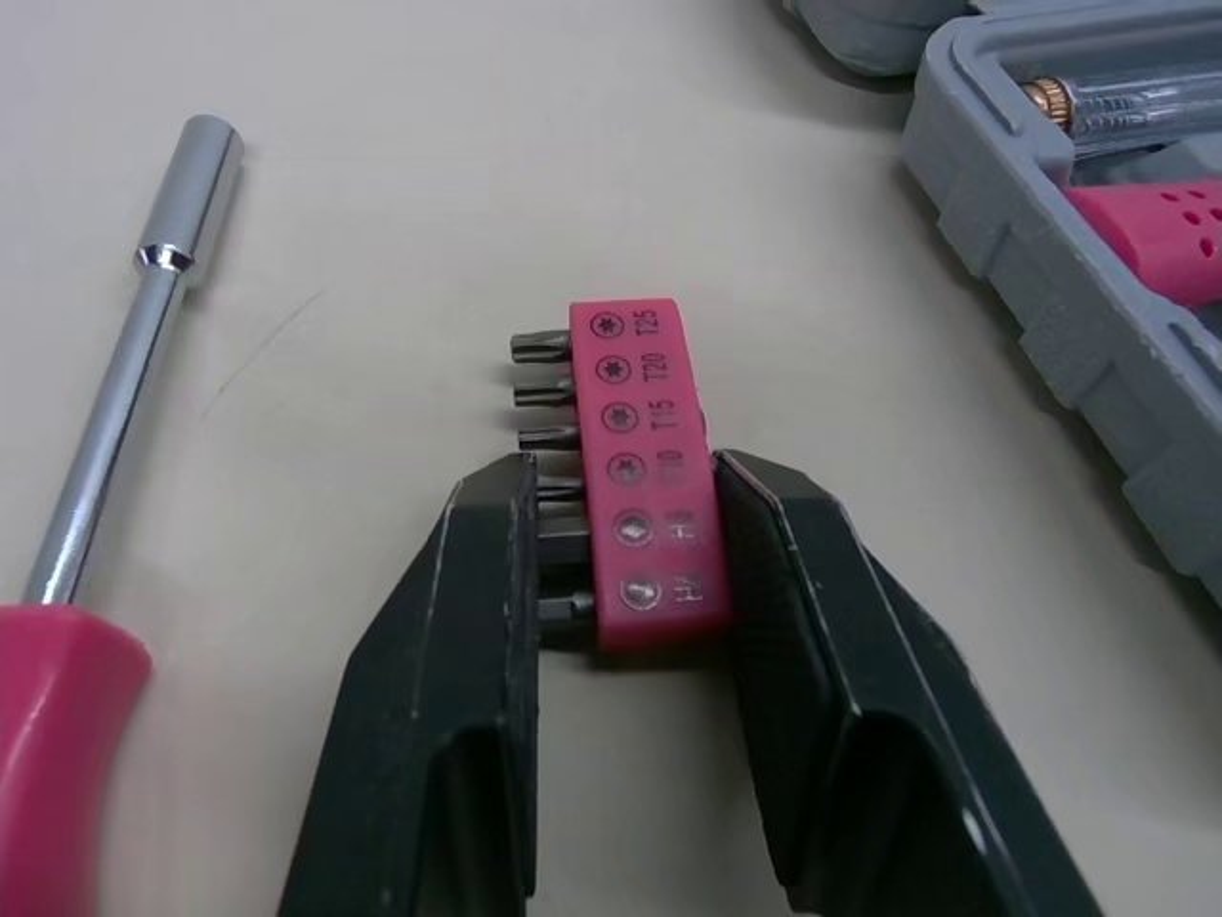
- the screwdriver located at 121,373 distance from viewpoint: 9.6cm
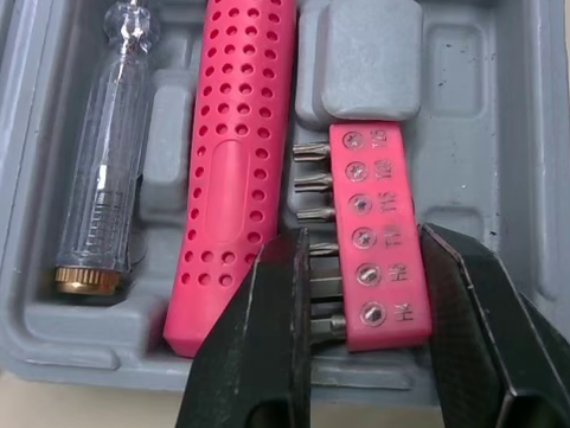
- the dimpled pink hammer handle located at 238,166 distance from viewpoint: 10.0cm
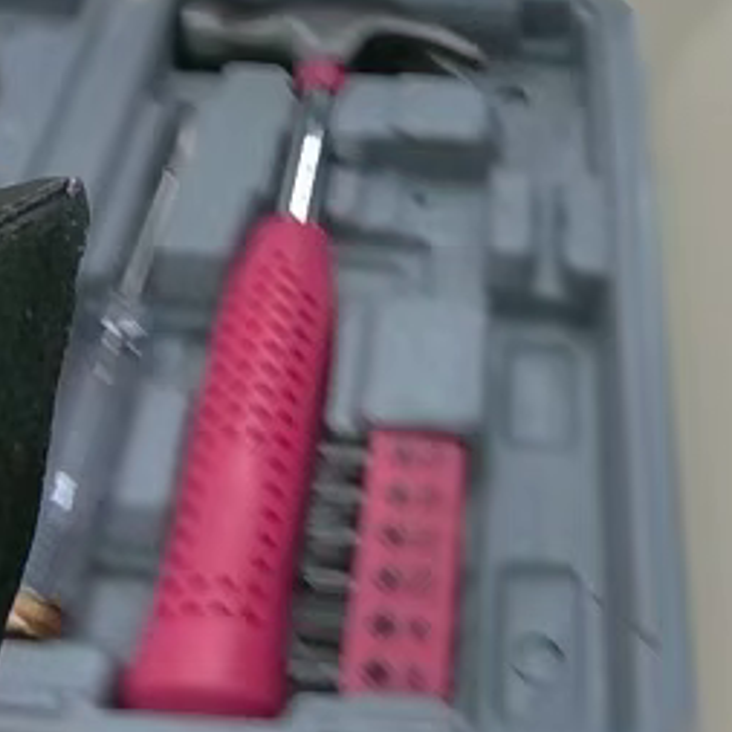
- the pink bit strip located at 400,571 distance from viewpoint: 17.7cm
